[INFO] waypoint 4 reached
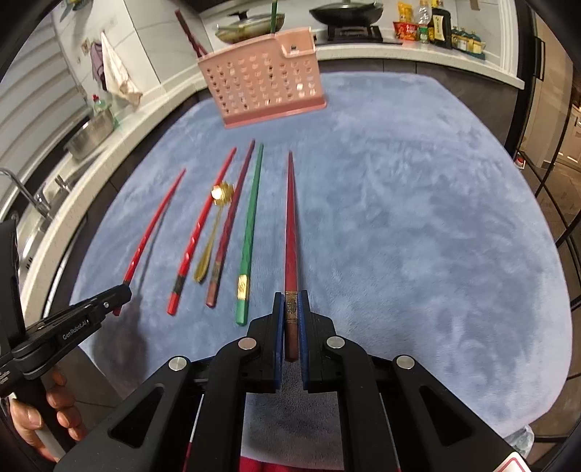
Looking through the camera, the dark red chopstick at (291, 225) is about seven inches away.
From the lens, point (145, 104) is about twenty-six inches away.
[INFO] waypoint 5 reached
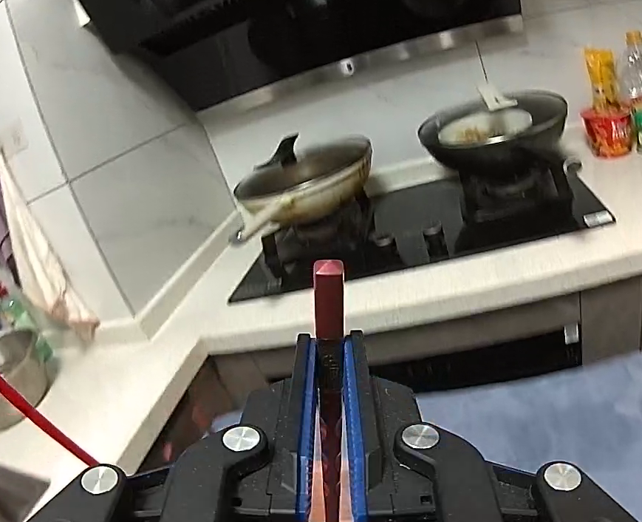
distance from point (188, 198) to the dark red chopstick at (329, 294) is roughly forty-three inches
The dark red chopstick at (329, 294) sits four inches from the camera.
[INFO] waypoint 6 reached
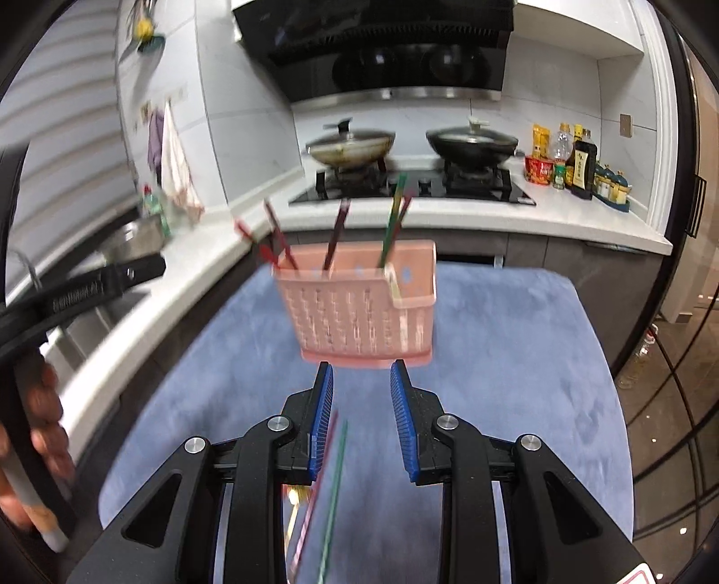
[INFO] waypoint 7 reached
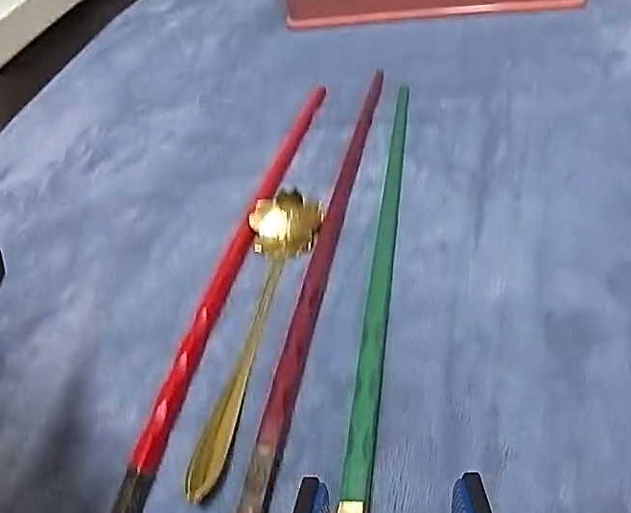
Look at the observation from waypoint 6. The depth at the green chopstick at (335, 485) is ten inches.
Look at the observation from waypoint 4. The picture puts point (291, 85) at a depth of eleven inches.
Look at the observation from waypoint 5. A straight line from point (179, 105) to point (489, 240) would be thirty-five inches long.
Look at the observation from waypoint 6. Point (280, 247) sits thirty-two inches from the camera.
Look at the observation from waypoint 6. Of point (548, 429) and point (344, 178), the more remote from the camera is point (344, 178).
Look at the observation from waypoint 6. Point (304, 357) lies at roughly fifteen inches from the camera.
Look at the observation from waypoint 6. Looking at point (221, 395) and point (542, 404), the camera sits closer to point (542, 404).
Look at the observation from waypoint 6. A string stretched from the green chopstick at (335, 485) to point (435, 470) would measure nine inches.
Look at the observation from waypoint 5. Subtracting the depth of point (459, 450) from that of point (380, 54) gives thirty-seven inches.
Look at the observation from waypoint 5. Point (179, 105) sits forty-six inches from the camera.
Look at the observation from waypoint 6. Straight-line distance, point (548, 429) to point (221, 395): seventeen inches.
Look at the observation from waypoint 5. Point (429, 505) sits three inches from the camera.
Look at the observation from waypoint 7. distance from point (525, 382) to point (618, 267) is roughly two inches
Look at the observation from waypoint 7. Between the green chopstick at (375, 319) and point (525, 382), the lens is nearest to point (525, 382).
